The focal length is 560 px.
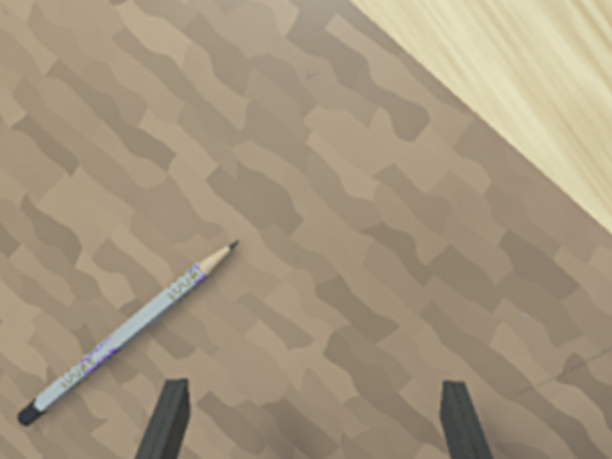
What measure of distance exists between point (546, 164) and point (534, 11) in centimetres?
4.8

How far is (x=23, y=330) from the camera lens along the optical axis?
9.14 inches

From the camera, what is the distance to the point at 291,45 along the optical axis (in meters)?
0.18

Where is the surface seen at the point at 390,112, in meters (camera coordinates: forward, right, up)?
(0.182, 0.028, 0.039)

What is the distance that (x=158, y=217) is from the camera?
8.21 inches

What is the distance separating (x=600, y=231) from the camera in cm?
17.6

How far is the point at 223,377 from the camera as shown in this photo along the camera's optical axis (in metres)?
0.22

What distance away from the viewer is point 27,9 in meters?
0.20

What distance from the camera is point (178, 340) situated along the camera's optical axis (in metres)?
0.22

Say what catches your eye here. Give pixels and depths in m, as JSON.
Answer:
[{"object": "pencil", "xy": [124, 336], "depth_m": 0.215}]

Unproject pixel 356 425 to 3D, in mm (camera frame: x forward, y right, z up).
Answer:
(209, 19, -72)

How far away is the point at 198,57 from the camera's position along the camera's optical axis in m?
0.19
